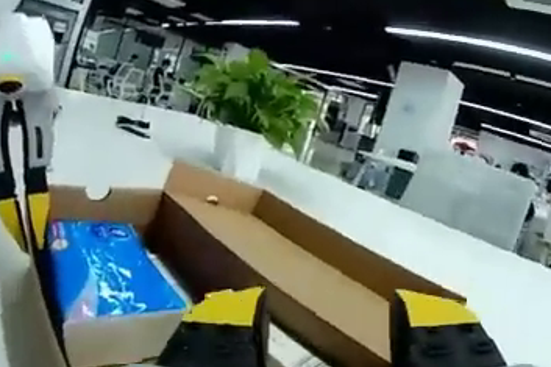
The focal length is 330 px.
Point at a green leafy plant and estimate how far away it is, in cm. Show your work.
Position in the image: (252, 96)
Opposite edges: (239, 126), (276, 68)
Size in the image = sqrt((276 - 239)^2 + (126 - 68)^2) = 69 px
True size: about 17.3 cm
Distance from the camera = focal length * true size / size in the image = 330 * 17.3 / 69 = 82.7 cm
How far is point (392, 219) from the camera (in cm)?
91.0
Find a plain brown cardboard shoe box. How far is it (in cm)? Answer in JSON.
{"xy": [223, 233], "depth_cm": 28.9}
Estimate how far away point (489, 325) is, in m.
0.390
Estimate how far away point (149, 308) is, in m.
0.186
